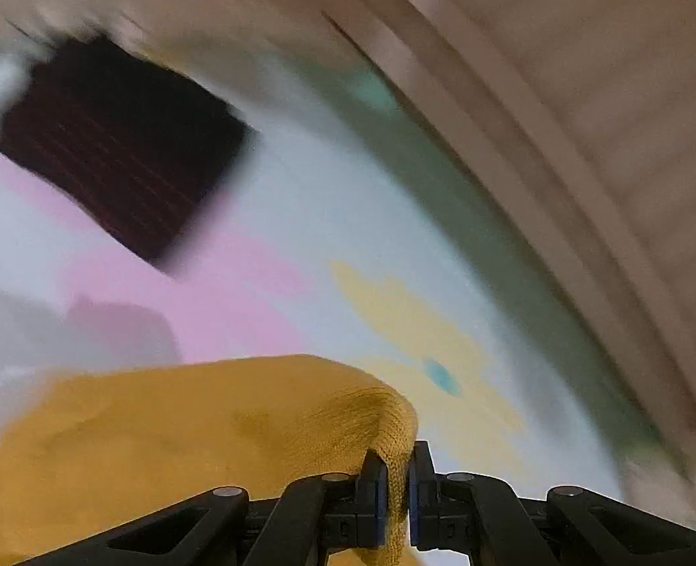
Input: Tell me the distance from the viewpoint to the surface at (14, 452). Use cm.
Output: 19.0 centimeters
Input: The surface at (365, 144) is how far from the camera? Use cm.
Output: 77.8 centimeters
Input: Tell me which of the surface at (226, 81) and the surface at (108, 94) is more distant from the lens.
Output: the surface at (226, 81)
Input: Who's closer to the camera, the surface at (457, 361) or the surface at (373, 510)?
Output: the surface at (373, 510)
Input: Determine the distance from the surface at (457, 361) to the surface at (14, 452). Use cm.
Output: 49.5 centimeters
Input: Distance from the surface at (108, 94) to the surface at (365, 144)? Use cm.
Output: 47.3 centimeters
